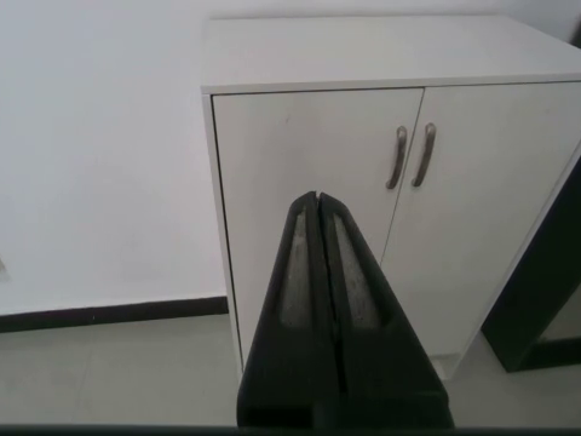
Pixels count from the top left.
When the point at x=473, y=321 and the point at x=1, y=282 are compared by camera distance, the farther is the point at x=1, y=282.
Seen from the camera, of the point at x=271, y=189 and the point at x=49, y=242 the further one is the point at x=49, y=242.
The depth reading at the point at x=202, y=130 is 0.690 meters.
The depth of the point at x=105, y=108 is 0.649 meters.
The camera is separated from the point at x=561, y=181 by 0.540 meters.
